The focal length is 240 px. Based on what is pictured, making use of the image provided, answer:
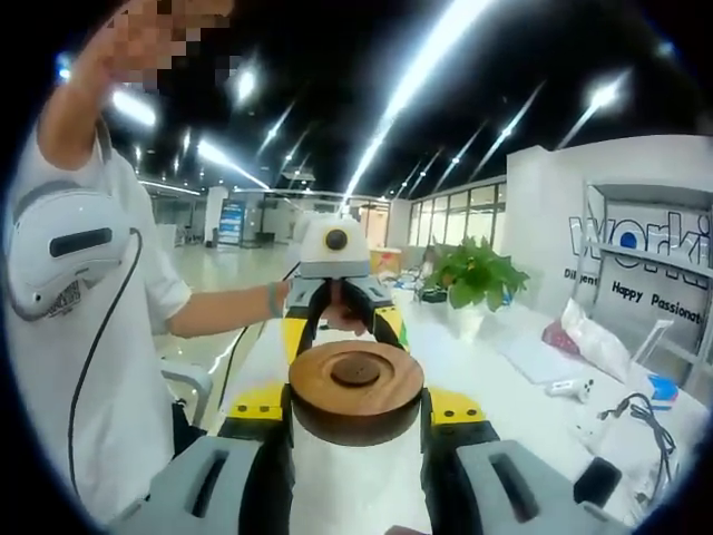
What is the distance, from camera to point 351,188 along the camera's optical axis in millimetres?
5265

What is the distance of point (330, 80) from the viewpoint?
214.3cm

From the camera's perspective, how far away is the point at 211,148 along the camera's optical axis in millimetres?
3482

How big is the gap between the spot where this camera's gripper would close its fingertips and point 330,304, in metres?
0.14

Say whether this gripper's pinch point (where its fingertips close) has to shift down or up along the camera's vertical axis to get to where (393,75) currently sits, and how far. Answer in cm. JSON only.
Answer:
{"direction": "up", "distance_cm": 227.4}

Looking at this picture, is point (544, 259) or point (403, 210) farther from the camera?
point (403, 210)

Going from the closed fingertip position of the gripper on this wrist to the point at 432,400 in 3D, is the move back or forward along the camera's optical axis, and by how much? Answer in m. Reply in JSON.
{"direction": "back", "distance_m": 0.038}

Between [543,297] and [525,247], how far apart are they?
0.72 m

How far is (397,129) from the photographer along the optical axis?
10.829 feet

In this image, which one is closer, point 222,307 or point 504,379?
point 222,307

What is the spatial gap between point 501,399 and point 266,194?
590.7 centimetres

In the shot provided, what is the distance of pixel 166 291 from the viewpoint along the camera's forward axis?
0.965ft

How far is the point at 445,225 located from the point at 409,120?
2.97m

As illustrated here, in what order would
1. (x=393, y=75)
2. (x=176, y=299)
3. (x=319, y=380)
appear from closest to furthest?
(x=319, y=380)
(x=176, y=299)
(x=393, y=75)

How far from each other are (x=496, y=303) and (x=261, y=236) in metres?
5.59

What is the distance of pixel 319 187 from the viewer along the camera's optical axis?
531.4 cm

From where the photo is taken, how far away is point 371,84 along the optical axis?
2.18m

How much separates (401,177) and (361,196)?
1.02 meters

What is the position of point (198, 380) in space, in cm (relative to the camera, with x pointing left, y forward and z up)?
(37.1, 39.7, -24.2)

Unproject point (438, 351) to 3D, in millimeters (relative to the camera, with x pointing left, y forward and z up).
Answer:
(-185, 551, -196)

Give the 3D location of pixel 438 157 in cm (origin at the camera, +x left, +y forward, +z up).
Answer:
(-141.8, 402.0, 221.1)

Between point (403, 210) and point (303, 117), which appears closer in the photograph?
point (303, 117)

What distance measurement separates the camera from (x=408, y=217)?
5592 mm

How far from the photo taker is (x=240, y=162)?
4269mm

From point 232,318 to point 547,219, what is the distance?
131.39 inches

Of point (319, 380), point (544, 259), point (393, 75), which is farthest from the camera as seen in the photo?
point (544, 259)

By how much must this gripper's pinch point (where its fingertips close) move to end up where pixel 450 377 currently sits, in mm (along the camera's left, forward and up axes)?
(-167, 308, -161)
